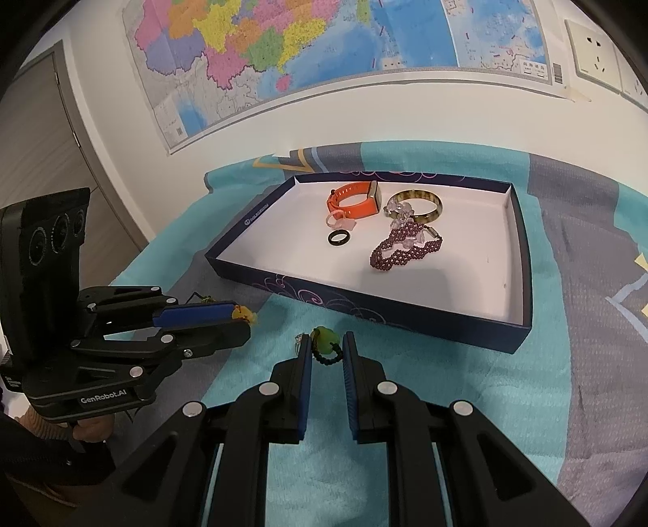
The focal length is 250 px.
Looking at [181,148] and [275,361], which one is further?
[181,148]

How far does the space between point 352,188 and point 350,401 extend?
0.28 m

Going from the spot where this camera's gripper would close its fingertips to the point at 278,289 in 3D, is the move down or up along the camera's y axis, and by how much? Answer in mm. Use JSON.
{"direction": "up", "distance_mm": 29}

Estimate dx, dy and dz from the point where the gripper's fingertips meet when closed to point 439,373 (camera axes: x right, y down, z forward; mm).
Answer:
(69, 21, 4)

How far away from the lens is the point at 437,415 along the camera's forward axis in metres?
0.07

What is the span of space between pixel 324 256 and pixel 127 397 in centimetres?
20.1

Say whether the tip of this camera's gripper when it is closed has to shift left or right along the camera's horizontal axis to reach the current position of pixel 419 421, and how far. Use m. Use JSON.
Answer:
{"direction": "right", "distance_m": 0.027}

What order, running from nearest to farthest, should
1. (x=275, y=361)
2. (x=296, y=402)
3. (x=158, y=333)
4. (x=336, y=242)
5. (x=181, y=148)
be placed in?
(x=296, y=402), (x=158, y=333), (x=275, y=361), (x=336, y=242), (x=181, y=148)

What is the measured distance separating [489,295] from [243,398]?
0.18 metres

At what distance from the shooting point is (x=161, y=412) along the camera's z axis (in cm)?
16.0

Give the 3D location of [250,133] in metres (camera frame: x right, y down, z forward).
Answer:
(-0.154, -0.302, 0.431)

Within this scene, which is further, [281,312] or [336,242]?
[336,242]

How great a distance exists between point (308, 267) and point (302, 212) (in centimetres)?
11.2

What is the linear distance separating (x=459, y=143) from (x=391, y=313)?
28.1 cm

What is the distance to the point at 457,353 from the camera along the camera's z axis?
0.14m

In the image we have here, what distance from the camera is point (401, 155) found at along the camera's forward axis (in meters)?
0.32

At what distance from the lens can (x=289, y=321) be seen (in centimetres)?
19.8

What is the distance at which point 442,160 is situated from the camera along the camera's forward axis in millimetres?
288

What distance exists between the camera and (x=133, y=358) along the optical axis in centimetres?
9.1

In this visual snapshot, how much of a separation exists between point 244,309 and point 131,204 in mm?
1430

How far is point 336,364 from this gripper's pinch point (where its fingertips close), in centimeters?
3.8

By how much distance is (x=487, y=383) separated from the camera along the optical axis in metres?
0.12

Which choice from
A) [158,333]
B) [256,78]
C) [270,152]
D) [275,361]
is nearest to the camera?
[158,333]

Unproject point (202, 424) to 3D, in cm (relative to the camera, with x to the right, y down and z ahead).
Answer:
(-3.8, 4.4, 6.0)

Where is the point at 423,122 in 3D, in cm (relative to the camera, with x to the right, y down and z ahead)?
(13.8, -22.4, 28.1)

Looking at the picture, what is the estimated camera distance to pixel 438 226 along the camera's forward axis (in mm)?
225

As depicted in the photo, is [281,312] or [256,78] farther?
[256,78]
